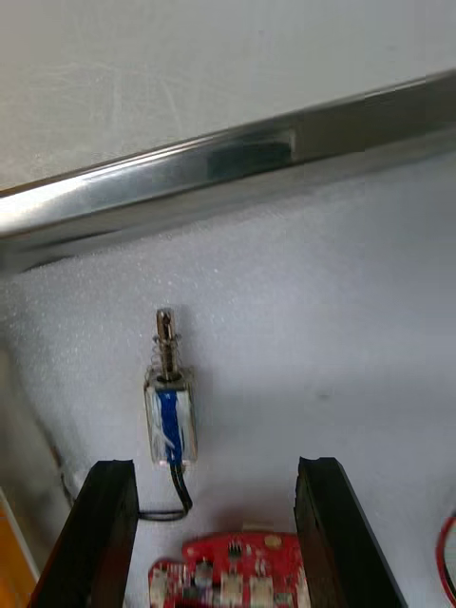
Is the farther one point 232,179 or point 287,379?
point 287,379

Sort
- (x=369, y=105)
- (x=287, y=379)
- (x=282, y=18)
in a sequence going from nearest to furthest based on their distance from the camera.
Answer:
(x=369, y=105)
(x=282, y=18)
(x=287, y=379)

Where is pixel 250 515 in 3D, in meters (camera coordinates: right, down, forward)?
(0.013, 0.088, 0.148)

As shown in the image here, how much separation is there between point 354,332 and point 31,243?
10.6cm

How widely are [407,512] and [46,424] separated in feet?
0.47

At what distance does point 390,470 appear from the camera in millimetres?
138

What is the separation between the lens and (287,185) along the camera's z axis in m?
0.12

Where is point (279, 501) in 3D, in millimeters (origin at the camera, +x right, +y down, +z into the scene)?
(24, 81, 145)

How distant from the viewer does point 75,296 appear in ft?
0.43

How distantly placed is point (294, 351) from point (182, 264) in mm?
48

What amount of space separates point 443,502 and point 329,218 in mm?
115

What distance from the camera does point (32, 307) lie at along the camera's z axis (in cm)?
13.3

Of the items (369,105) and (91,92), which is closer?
(369,105)

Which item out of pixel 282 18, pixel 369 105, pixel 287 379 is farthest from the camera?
pixel 287 379

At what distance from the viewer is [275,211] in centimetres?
11.9

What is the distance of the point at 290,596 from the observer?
0.14 m

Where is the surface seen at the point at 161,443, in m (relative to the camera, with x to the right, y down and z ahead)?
(-0.019, 0.050, 0.125)

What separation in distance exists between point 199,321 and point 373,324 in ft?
0.19

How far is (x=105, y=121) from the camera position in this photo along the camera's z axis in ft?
0.39

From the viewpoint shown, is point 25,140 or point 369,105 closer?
point 369,105

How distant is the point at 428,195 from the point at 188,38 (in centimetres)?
8.7

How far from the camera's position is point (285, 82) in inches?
4.41

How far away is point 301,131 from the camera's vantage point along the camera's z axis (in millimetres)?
87
